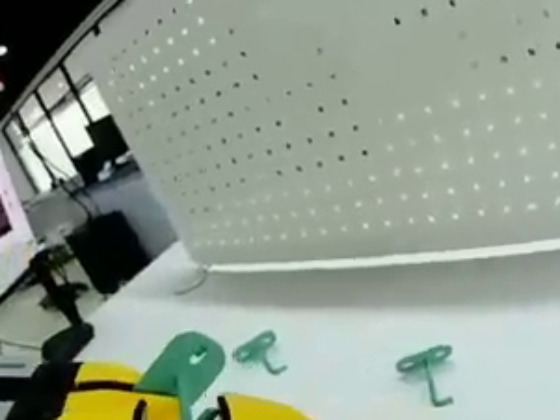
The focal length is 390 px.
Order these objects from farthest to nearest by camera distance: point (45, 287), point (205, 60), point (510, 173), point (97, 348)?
point (45, 287), point (97, 348), point (205, 60), point (510, 173)

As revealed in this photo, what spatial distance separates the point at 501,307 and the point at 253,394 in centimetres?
22.7

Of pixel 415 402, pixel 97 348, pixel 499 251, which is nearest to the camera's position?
pixel 415 402

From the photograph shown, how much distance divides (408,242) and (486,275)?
3.70 inches

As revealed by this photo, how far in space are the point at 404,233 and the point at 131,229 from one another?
245.0 cm

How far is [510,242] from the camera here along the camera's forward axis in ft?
1.108

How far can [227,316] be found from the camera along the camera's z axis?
453 millimetres

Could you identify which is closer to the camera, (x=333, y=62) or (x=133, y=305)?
(x=333, y=62)

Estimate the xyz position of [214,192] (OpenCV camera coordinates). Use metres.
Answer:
(-0.082, -0.022, 0.491)

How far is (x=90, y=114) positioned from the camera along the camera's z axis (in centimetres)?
491.0

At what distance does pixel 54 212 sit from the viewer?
436.7cm

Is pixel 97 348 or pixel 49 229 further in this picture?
pixel 49 229

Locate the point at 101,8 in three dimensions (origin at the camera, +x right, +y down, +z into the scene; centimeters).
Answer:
(-193.0, -238.1, 377.9)

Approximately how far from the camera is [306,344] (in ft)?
1.174

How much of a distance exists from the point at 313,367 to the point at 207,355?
8.34 inches

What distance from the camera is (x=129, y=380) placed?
14.2 cm

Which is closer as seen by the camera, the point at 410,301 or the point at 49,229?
the point at 410,301

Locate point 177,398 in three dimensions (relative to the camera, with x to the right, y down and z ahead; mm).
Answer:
(-35, 71, 132)

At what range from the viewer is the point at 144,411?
0.086 metres

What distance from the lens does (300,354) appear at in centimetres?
34.8

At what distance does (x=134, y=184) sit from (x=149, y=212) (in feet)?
0.676

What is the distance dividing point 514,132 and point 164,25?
1.201 feet

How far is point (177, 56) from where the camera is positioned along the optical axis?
406mm
